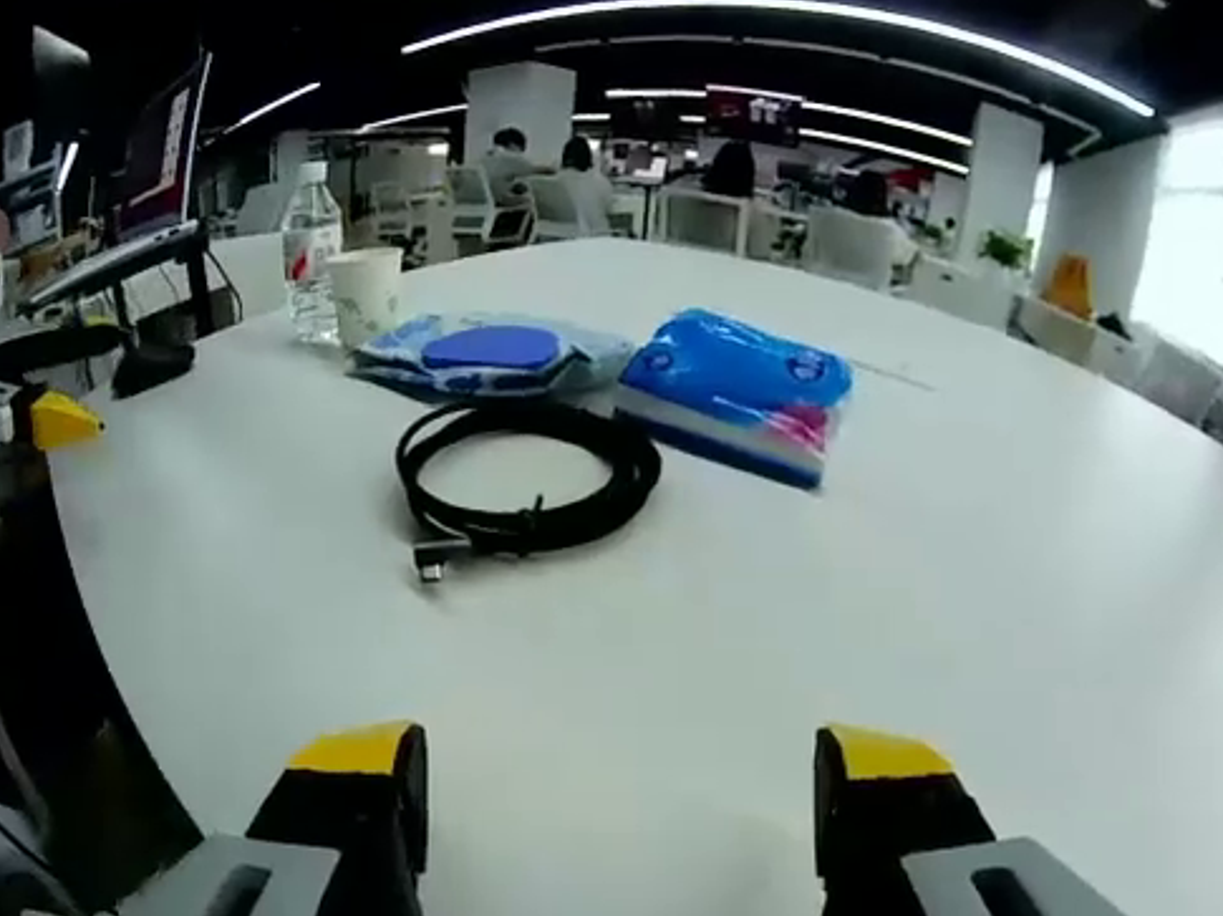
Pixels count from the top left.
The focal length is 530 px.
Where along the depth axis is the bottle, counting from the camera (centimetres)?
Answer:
~39.8 centimetres.
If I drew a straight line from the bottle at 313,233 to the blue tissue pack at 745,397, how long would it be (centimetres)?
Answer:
~41.3 centimetres.
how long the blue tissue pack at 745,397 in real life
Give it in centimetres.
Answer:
~12.5 centimetres.
